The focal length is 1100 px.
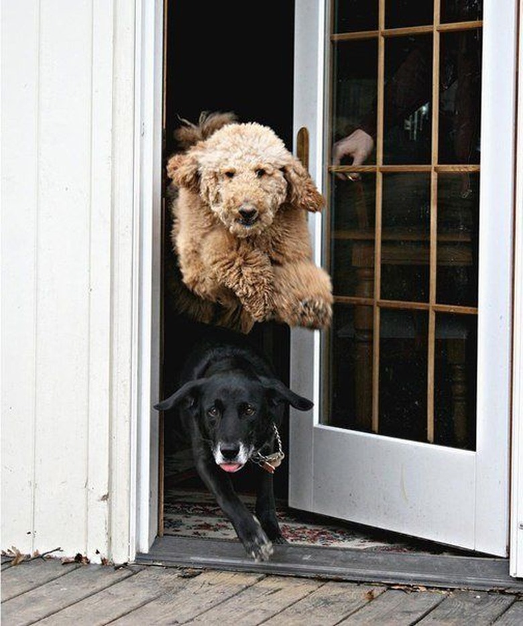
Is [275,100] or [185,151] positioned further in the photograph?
[275,100]

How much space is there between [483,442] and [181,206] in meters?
1.10

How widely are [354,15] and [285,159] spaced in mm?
741

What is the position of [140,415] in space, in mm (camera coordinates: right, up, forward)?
(-357, -303, 3236)

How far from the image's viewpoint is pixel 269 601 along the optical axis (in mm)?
2912

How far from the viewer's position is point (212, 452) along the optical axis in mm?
3131

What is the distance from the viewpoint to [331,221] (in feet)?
11.8

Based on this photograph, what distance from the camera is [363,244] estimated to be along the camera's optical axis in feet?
11.6

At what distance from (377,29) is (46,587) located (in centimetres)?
194

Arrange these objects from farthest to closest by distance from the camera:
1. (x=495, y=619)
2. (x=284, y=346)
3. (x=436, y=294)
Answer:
(x=284, y=346) → (x=436, y=294) → (x=495, y=619)

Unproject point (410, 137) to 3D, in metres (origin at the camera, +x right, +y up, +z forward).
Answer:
(0.46, 0.54, 3.38)

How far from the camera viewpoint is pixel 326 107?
140 inches

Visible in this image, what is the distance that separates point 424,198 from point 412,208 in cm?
5

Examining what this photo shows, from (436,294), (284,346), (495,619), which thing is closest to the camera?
(495,619)

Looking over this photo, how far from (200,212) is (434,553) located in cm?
128

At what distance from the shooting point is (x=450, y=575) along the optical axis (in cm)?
307

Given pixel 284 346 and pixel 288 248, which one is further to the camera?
pixel 284 346

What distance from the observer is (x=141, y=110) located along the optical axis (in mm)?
3164

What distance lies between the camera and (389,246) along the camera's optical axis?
3.46 m

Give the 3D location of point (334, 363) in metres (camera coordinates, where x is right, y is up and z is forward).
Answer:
(0.24, -0.17, 3.62)

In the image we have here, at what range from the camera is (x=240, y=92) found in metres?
5.09

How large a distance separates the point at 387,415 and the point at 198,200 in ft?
3.14

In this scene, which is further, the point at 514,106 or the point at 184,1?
the point at 184,1
